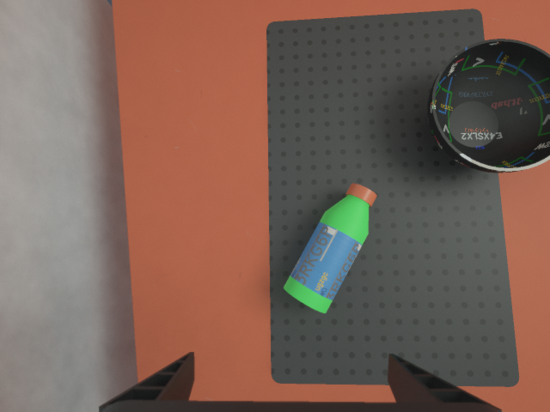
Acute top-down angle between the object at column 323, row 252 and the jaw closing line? Around 61 degrees.
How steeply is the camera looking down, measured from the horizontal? Around 82 degrees.
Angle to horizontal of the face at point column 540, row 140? Around 59 degrees.
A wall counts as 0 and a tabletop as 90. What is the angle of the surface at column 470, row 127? Around 90 degrees.
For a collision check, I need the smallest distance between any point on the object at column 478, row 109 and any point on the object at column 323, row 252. Around 8 centimetres.
